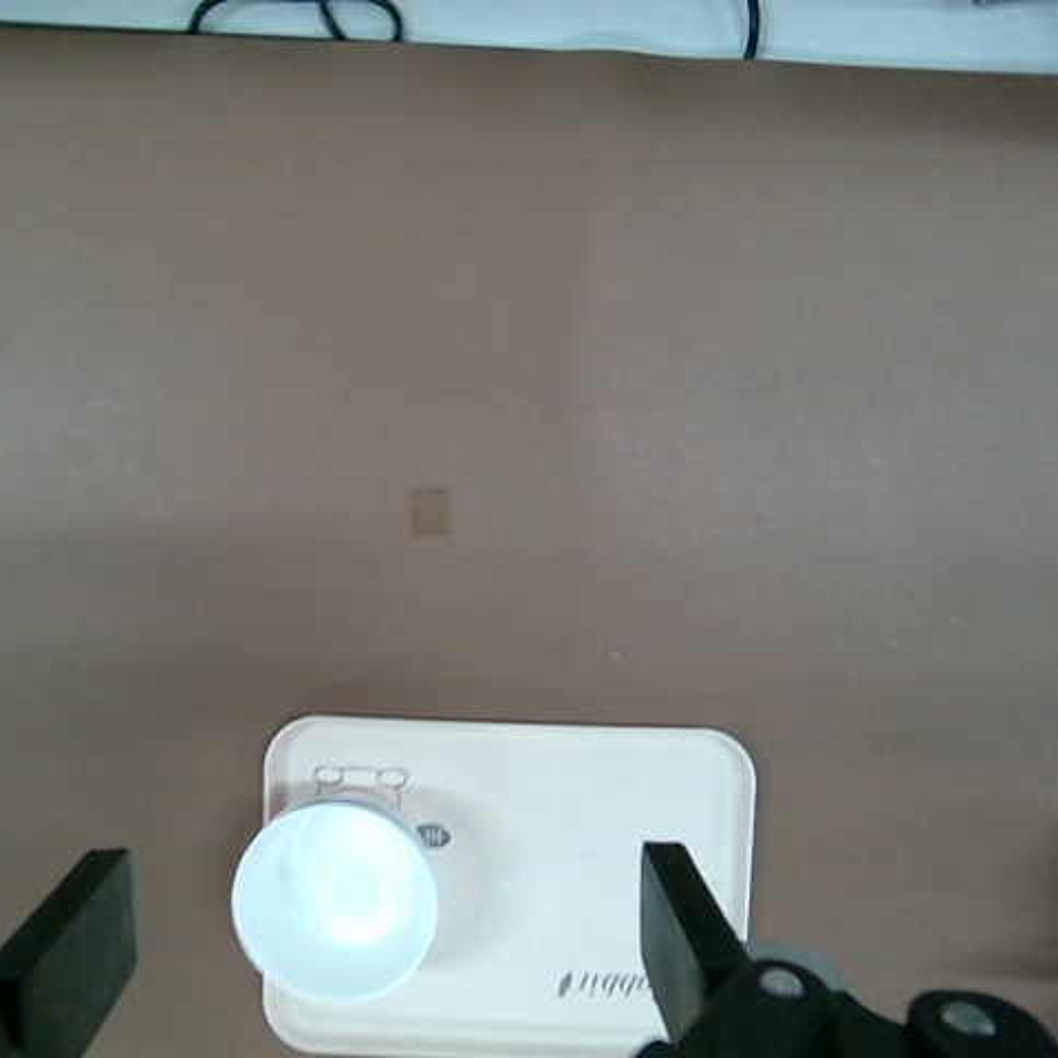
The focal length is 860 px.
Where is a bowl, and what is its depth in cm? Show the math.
Pixel: (336, 900)
Edge pixels: (232, 902), (437, 902)
Size in the image = 437 - 232 = 205 px
Actual size ≈ 11.9 cm
Depth = focal length × actual size / size in the image = 860 × 11.9 / 205 = 49.9 cm
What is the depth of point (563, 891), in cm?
54.3
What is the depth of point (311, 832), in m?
0.528
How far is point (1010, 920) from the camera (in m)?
0.536
